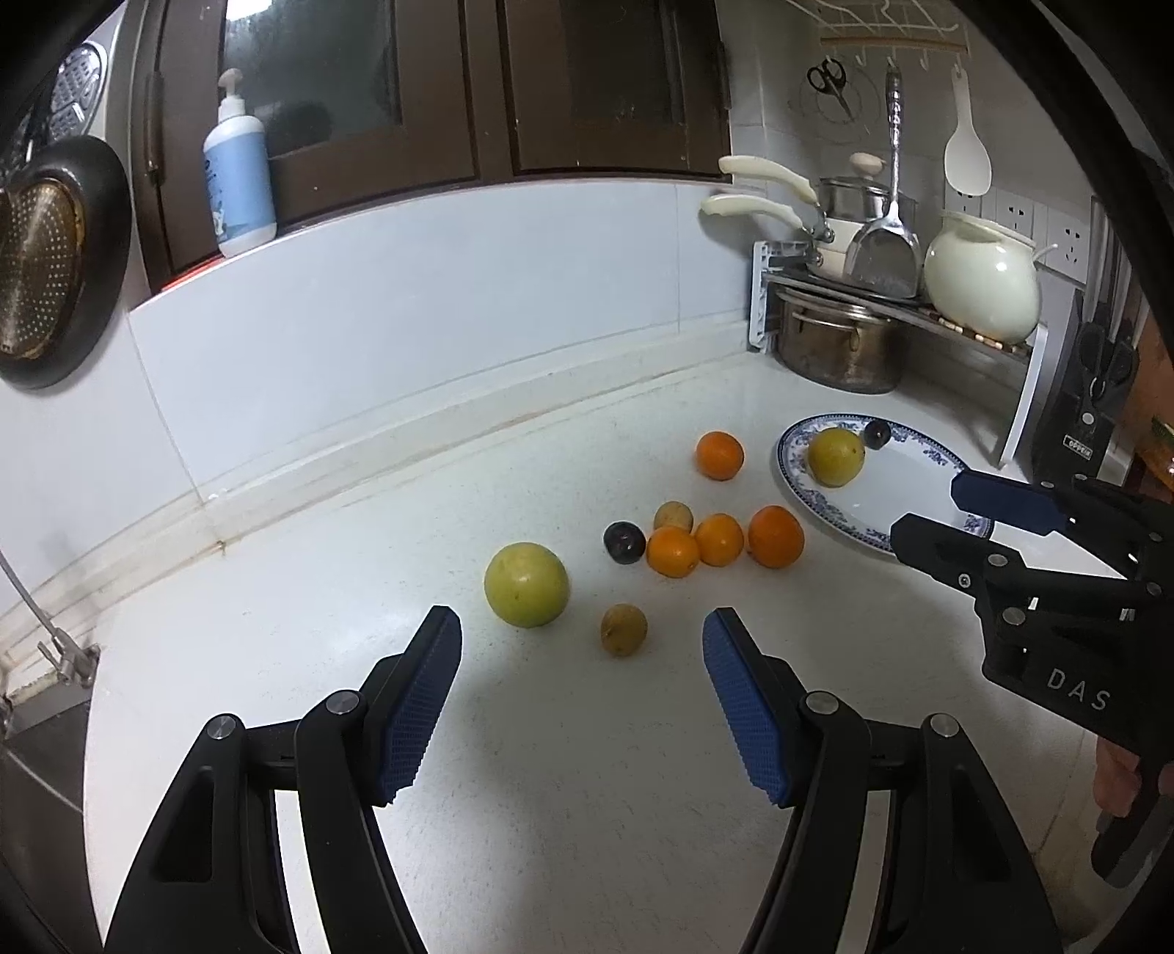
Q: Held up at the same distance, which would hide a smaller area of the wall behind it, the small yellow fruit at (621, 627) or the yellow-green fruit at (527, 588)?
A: the small yellow fruit
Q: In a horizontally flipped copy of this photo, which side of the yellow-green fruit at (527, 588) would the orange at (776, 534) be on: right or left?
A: left
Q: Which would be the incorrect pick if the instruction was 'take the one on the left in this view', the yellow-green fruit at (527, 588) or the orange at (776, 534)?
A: the orange
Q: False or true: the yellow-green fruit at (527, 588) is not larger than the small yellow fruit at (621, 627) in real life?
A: false
